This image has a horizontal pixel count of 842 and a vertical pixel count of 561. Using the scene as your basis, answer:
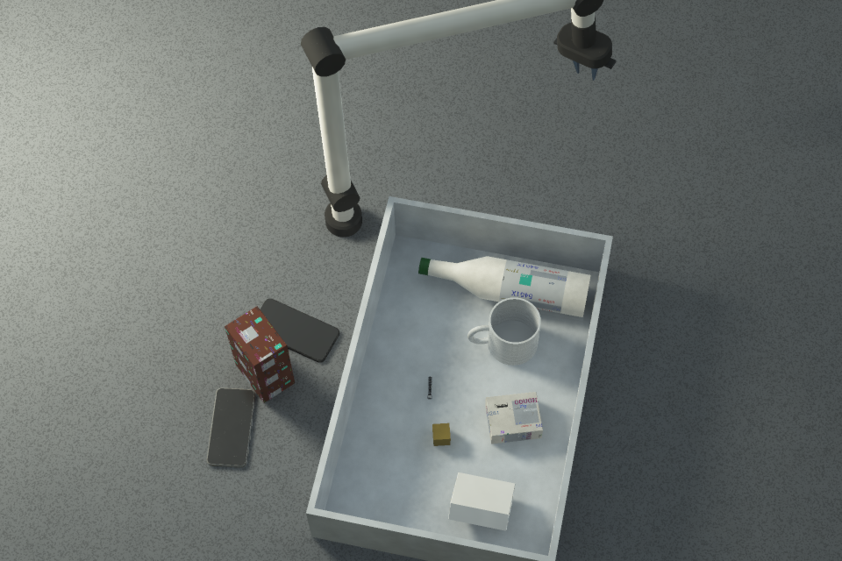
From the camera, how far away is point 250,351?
2453 millimetres

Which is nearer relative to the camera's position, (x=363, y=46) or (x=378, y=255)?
(x=363, y=46)

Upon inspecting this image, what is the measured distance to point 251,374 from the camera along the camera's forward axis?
251.8 centimetres

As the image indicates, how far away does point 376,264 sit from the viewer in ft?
8.422

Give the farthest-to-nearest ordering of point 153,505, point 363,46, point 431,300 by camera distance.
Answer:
point 431,300, point 153,505, point 363,46

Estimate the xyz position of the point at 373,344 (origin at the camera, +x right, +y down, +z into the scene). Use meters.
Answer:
(-0.084, 0.114, 2.624)

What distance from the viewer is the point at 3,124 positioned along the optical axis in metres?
2.856

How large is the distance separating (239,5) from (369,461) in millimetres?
1015

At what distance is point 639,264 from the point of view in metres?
2.698

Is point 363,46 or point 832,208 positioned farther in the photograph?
point 832,208

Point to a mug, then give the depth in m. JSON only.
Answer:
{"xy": [510, 331], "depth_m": 2.629}

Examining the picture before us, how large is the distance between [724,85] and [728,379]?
626 millimetres

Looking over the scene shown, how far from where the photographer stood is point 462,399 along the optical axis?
257.4 cm

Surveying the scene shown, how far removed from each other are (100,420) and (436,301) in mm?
624

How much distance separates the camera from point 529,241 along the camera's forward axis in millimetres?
2644

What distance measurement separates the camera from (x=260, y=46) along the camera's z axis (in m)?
2.935

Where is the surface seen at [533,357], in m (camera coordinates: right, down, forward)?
(0.198, 0.135, 2.610)

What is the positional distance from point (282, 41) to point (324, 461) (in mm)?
945
